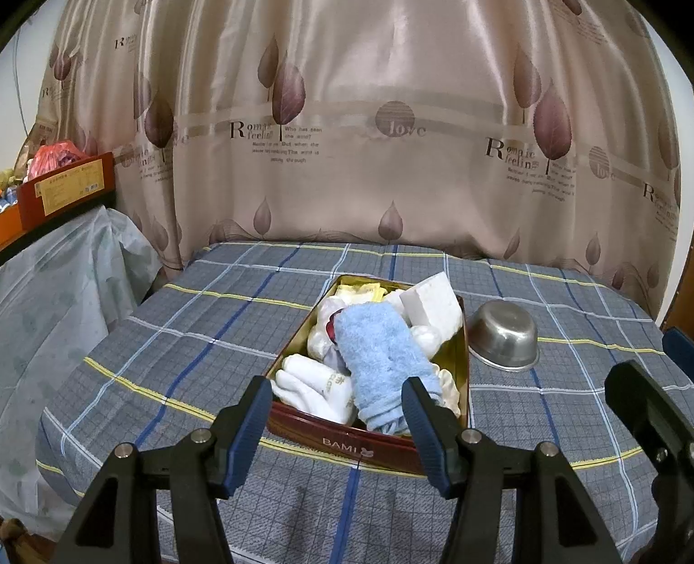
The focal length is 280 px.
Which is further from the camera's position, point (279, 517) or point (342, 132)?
point (342, 132)

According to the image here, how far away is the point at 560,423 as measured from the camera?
0.213 m

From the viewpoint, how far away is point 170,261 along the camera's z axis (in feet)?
1.979

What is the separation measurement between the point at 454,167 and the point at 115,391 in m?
0.673

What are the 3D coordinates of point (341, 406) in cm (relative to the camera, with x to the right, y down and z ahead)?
(-0.4, 10.1, 21.3)

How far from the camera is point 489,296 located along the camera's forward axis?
0.449 metres

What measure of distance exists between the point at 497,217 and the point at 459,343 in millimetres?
359

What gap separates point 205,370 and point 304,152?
1.452ft

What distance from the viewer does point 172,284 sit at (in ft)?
1.502

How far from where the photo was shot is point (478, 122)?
0.445 meters

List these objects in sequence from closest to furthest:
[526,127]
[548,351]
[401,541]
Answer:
[401,541], [548,351], [526,127]

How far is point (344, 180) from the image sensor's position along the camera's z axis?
1.803ft

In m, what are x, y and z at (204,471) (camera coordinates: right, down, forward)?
(-0.038, 0.050, 0.055)

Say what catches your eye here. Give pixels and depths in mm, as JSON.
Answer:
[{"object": "red rectangular metal tin", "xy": [363, 444], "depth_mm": 185}, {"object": "rolled light-blue towel", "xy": [379, 356], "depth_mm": 216}]

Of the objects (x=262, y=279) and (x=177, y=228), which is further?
(x=177, y=228)

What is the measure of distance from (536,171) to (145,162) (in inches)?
32.70

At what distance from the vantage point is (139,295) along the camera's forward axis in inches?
29.79

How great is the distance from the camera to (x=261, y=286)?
45.4cm
